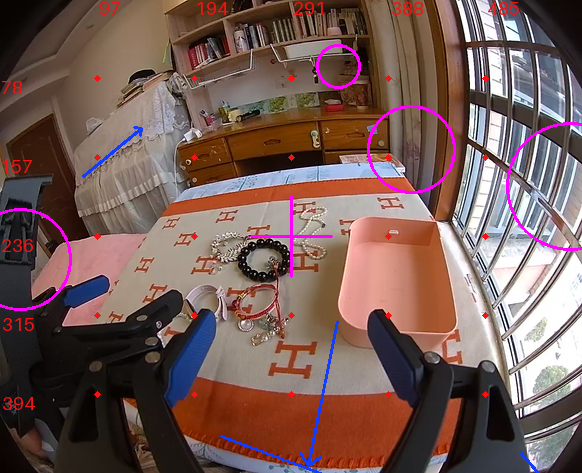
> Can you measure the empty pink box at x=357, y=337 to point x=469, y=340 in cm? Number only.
14.8
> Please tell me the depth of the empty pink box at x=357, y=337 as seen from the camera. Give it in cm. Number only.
20.5
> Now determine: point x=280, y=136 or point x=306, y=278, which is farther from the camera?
point x=280, y=136
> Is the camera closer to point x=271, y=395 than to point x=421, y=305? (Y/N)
Y
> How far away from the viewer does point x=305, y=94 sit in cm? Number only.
125.9
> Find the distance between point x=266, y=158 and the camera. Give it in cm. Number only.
115.5
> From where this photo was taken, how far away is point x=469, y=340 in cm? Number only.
18.3
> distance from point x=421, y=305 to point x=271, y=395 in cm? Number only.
20.2
